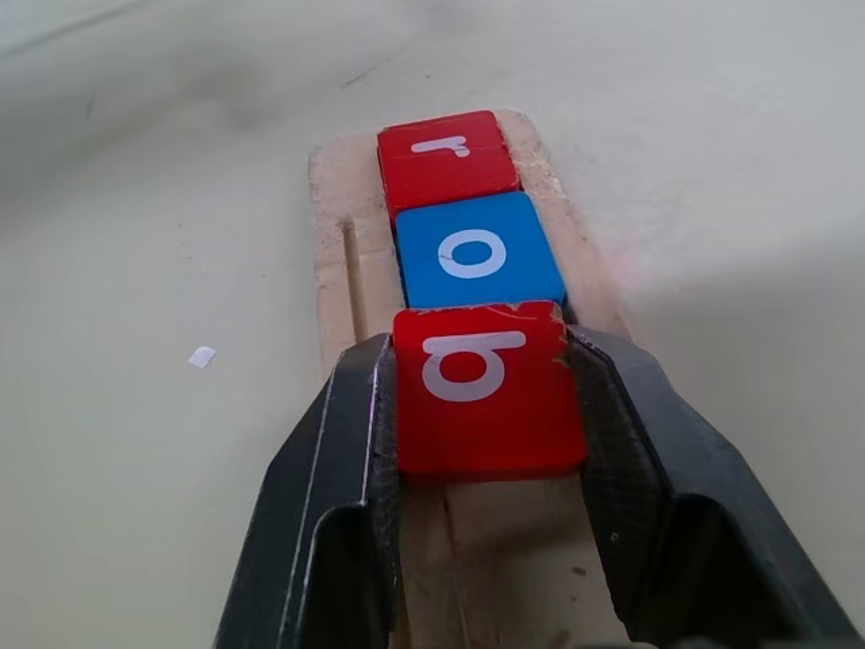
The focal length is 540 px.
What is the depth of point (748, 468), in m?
0.061
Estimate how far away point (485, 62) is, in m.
0.166
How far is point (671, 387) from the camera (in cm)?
7.2
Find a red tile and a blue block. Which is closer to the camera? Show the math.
Red tile: pixel (488, 406), depth ≈ 8.8 cm
Blue block: pixel (476, 250), depth ≈ 11.1 cm
Depths: 8.8 < 11.1
Closer to the camera: red tile
